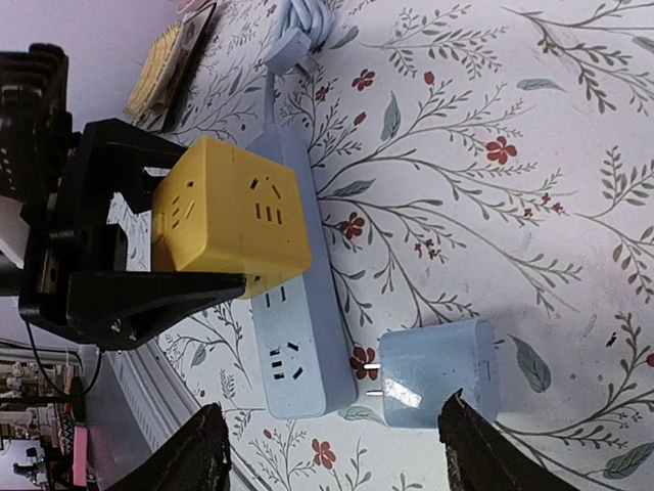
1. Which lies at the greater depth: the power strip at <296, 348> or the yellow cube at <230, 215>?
The power strip.
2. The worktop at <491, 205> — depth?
Approx. 14.1 cm.
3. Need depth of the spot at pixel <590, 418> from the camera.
Approx. 9.6 cm.
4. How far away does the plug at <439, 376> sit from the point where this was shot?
Approx. 11.7 cm.
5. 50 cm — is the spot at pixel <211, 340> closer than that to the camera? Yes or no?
Yes.
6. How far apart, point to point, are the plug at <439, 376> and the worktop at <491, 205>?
Approx. 7.6 cm.
